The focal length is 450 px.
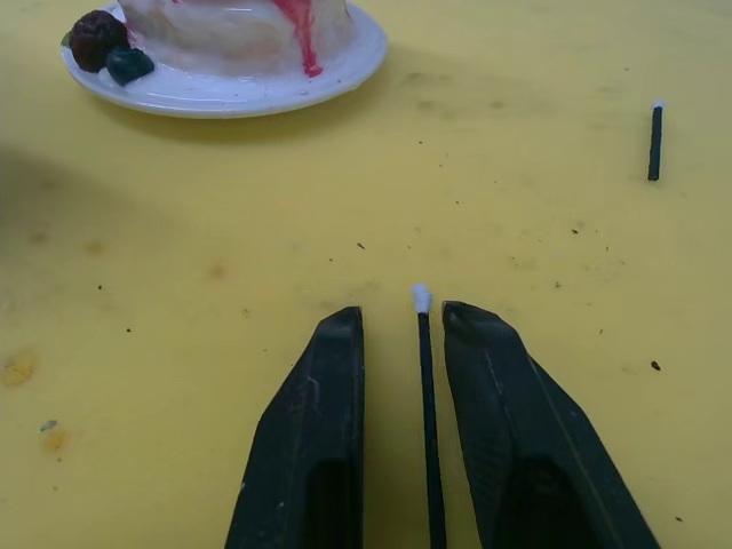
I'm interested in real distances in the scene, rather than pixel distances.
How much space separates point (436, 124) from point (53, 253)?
4.95 inches

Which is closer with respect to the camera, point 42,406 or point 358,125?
point 42,406

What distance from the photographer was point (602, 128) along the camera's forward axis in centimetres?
16.4

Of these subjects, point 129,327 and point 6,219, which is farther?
point 6,219

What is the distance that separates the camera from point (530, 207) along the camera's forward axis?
0.133 m

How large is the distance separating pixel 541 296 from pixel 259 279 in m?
0.070

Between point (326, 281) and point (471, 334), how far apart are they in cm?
4.0

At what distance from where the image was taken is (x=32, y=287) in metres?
0.105

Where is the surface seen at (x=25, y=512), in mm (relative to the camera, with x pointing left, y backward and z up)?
(59, -76, -40)

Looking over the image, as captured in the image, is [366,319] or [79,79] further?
[79,79]

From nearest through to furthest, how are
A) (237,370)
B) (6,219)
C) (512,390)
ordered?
(512,390)
(237,370)
(6,219)

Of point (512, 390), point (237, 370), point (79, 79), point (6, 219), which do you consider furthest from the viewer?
point (79, 79)

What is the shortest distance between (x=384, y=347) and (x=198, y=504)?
46 millimetres

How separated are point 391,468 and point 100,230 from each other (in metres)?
0.097

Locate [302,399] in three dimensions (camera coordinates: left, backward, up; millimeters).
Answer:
(10, -70, -19)

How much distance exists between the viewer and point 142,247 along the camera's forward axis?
0.115 meters

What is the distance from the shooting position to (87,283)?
0.350 feet

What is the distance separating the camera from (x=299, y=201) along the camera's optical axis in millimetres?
129

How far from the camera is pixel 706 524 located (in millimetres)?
78

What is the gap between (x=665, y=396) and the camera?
0.094 metres

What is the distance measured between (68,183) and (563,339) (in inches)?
5.61

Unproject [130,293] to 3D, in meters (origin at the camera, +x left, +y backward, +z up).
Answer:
(0.056, -0.105, -0.004)

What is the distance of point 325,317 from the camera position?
0.099 meters
